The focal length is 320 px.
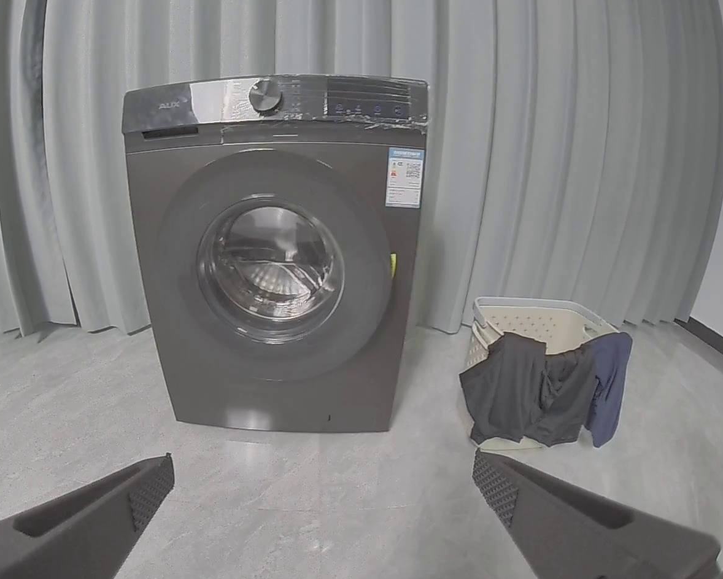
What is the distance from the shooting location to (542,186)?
122.7 cm

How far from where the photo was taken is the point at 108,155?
0.91 metres

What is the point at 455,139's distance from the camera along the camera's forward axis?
1.14 m

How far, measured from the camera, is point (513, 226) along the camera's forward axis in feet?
4.02

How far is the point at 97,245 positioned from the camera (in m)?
1.02

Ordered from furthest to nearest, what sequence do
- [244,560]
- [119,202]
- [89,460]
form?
[119,202] → [89,460] → [244,560]

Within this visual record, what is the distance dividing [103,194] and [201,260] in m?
0.78

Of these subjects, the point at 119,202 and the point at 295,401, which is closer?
the point at 295,401

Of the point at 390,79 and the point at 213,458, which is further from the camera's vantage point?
the point at 213,458

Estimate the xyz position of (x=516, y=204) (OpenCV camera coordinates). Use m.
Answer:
(0.612, -0.330, 1.193)

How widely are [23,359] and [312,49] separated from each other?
165.2cm

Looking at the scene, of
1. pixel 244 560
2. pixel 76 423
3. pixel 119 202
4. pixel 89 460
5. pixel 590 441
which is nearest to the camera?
pixel 244 560

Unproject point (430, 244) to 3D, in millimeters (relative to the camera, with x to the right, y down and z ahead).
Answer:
(278, -178, 1278)

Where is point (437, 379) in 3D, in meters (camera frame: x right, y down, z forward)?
(0.269, 0.313, 1.094)

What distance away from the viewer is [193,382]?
27.66 inches

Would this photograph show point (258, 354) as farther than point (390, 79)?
Yes

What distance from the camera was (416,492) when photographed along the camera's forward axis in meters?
0.67

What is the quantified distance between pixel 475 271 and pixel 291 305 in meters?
0.96

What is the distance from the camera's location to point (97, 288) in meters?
1.10

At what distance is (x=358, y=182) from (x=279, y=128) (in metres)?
0.17

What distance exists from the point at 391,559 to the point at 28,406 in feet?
3.83

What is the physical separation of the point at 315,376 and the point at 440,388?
0.55 m

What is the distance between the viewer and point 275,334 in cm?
67.3
